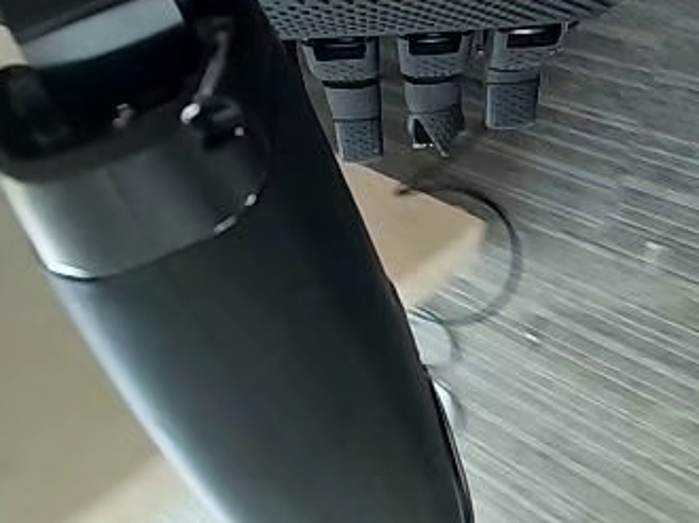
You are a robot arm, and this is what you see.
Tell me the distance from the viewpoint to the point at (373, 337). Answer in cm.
roughly 8.4 cm

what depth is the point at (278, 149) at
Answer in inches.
roughly 2.7 in

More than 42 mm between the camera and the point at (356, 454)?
yes

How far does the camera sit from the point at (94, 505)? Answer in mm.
roughly 435 mm

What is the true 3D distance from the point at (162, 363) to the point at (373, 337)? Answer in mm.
roughly 26 mm

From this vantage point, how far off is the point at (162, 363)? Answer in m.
roughly 0.074 m

